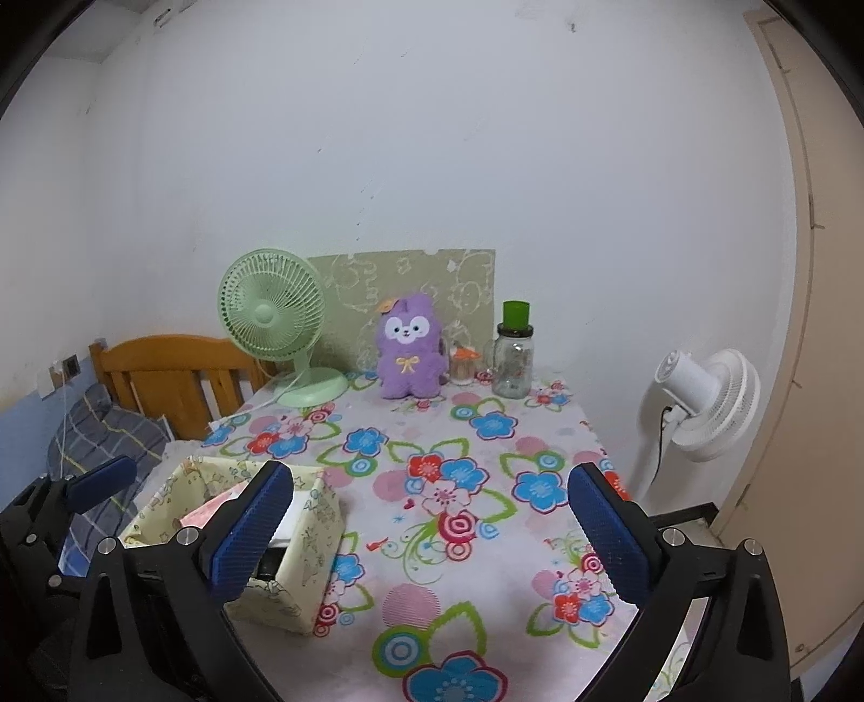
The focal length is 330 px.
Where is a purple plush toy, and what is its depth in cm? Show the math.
Location: (412, 364)
Edge pixels: (378, 346), (439, 344)
Size in the image = √((439 − 378)² + (346 − 344)²) = 61 px
Real size ≈ 12.6 cm
Distance from the camera = focal length × real size ÷ size in the image = 330 × 12.6 ÷ 61 = 68.2 cm
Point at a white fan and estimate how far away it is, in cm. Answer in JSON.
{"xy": [700, 400], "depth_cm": 57.1}
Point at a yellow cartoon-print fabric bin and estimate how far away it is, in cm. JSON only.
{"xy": [289, 600], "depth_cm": 19.8}
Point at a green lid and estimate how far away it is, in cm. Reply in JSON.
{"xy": [517, 310], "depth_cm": 59.6}
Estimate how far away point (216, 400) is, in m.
0.850
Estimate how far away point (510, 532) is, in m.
0.349
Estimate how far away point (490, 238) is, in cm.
67.2
